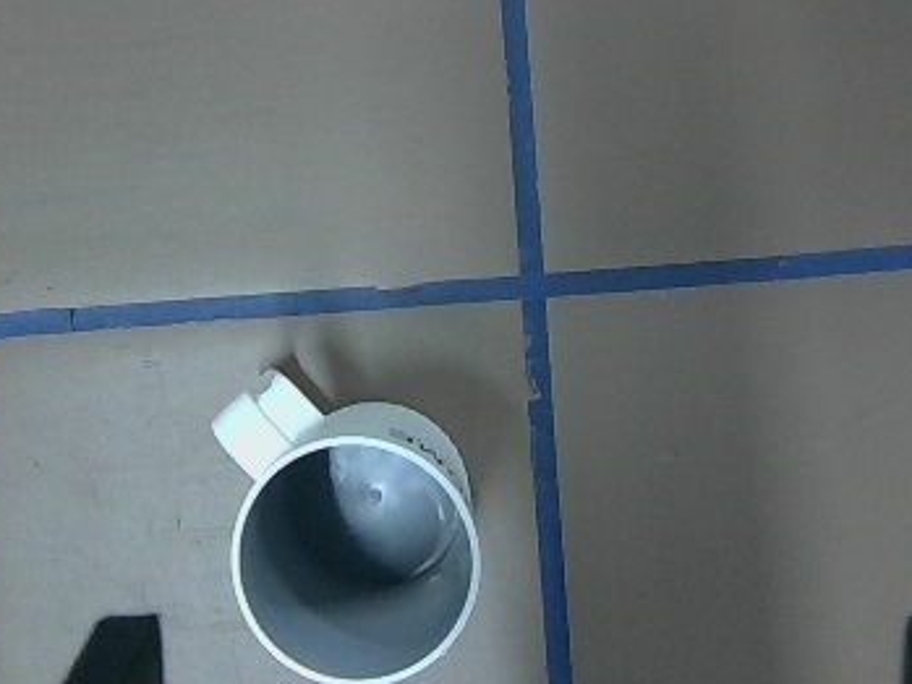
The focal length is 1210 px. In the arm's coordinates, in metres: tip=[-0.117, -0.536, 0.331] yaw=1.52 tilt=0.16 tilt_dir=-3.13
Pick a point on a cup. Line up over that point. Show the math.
Cup: at (356, 546)
Where the gripper would land: (478, 389)
Error right in the picture ≈ -0.051 m
Error up in the picture ≈ -0.064 m
Picture right, in the arm's axes = (cos(yaw), sin(yaw)) = (cos(1.52), sin(1.52)) = (0.051, 0.999)
Picture up, in the arm's axes = (-sin(yaw), cos(yaw)) = (-0.999, 0.051)
Move = error right × picture right + error up × picture up = -0.051 × (0.051, 0.999) + (-0.064) × (-0.999, 0.051) = (0.061, -0.054) m
Goal = tip + move = (-0.117, -0.536) + (0.061, -0.054) = (-0.056, -0.590) m
Length of the move = √(0.061² + (-0.054)²) = 0.081 m
Lined up before the move (within 0.02 m)? 0.081 ≥ 0.02, so no
